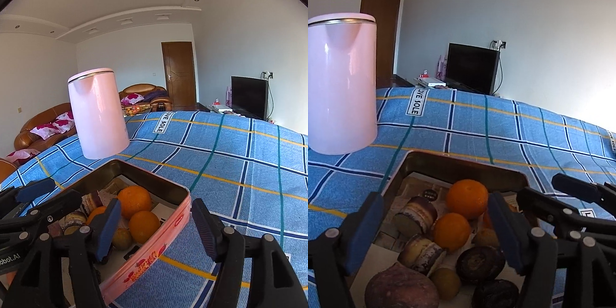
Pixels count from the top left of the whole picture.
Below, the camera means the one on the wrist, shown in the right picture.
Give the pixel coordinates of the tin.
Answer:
[462, 165]

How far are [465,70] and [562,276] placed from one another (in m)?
1.94

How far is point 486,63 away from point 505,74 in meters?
0.22

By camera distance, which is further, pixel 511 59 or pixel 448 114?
pixel 511 59

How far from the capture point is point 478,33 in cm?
177.7

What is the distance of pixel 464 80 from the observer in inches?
73.67

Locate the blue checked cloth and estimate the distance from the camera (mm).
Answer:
(502, 126), 414 mm

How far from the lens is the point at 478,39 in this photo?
1807 mm

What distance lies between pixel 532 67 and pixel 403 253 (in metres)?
1.64

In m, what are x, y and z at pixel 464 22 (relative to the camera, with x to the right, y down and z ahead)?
(0.084, -1.571, 1.891)

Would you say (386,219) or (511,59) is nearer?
(386,219)

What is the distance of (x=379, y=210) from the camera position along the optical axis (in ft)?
0.32

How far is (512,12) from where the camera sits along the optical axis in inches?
53.56

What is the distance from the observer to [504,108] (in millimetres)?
441

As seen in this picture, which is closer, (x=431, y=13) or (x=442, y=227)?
(x=442, y=227)

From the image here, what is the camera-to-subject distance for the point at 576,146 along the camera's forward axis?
17.30 inches

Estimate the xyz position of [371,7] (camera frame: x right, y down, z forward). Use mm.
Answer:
(-1799, -3138, 2789)

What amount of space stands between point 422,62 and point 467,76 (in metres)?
1.49

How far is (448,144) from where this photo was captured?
0.34 meters

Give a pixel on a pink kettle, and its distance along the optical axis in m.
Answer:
(339, 82), 0.207 m
